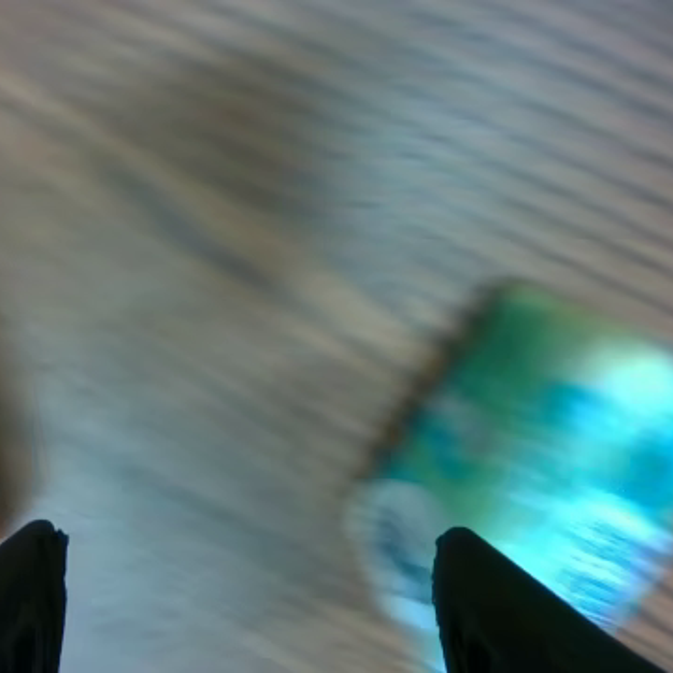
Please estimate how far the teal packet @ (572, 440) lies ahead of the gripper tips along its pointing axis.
5.9 centimetres

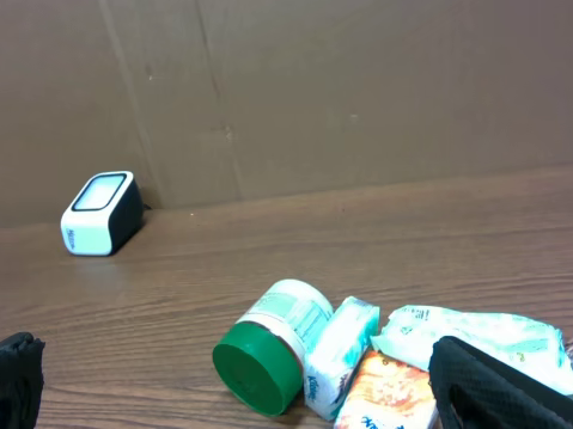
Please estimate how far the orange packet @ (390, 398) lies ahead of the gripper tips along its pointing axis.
10.6 centimetres

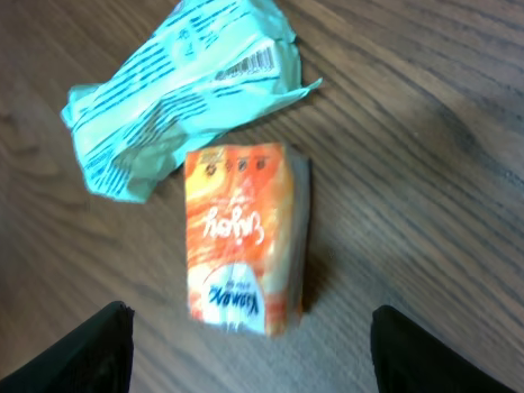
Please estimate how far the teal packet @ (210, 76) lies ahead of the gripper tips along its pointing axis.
8.3 centimetres

